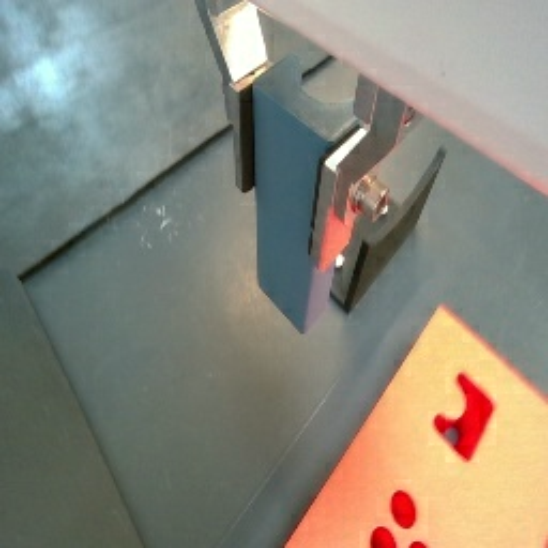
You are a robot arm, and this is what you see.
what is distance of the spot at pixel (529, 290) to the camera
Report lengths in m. 0.325 metres
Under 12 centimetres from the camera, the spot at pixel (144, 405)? No
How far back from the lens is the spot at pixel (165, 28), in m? 0.369 metres
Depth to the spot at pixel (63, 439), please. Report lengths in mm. 228 millimetres
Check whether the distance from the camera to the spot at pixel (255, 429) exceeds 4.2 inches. Yes
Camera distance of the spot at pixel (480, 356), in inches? 9.3 inches
